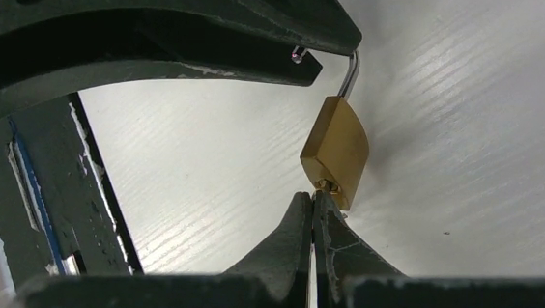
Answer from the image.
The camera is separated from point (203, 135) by 23.7 cm.
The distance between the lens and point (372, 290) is 3.3 cm.
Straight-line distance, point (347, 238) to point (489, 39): 11.4 cm.
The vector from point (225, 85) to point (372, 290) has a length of 20.5 cm.
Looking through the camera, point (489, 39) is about 15.9 cm away.
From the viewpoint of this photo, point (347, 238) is 9.7 cm away.
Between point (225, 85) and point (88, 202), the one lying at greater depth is point (88, 202).
